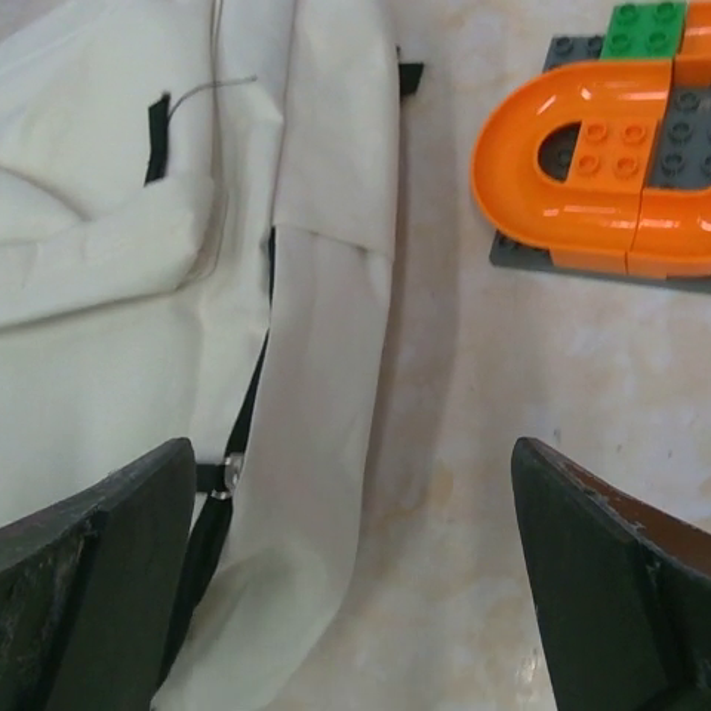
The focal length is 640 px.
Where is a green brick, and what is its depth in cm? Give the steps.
Position in the image: (659, 36)
Edge pixels: (608, 30), (682, 30)
Span in pixels = 682 - 608 = 74 px
Actual span ≈ 3.2 cm
Distance = focal length · actual span / span in pixels = 640 · 3.2 / 74 = 27.7 cm
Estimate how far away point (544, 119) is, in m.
0.299
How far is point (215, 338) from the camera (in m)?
0.247
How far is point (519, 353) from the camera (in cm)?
29.6
